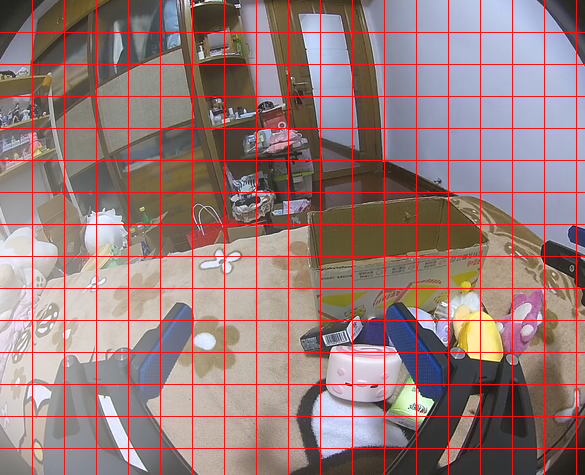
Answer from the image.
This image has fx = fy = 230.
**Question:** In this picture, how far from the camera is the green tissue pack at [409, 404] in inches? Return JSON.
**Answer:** {"value_in": 6.1}

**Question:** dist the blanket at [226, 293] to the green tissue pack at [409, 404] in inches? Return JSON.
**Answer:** {"value_in": 13.3}

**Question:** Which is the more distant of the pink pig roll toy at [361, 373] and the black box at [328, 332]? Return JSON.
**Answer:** {"value": "black box"}

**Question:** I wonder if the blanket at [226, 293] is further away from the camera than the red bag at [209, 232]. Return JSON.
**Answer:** {"value": false}

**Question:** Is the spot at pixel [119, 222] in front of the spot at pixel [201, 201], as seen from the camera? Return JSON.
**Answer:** {"value": true}

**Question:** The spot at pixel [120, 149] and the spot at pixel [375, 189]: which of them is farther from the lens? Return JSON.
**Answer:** {"value": "spot at pixel [375, 189]"}

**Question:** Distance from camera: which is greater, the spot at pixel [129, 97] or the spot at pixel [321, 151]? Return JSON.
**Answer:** {"value": "spot at pixel [321, 151]"}

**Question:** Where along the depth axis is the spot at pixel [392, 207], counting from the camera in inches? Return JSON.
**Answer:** {"value_in": 13.6}

